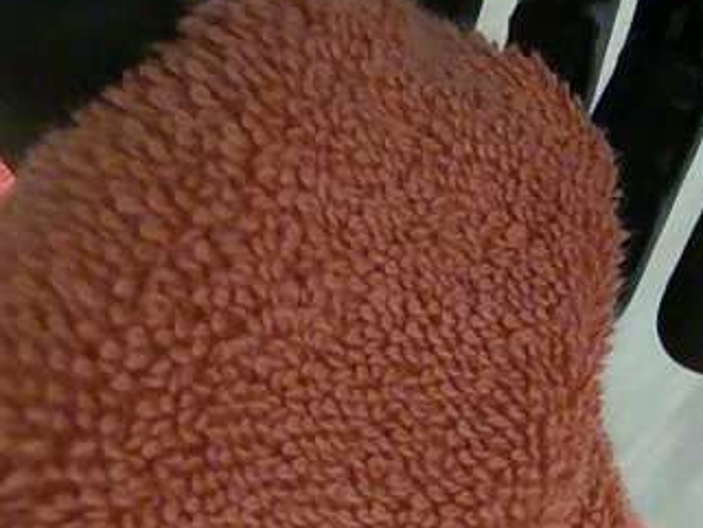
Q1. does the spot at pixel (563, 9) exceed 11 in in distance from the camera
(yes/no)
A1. no

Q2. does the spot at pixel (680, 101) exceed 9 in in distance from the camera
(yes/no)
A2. no

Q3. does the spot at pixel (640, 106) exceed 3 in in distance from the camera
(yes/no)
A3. yes

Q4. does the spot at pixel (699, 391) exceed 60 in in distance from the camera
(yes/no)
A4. no

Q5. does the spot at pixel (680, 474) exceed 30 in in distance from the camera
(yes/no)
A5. no

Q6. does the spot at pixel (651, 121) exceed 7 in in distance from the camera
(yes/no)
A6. no

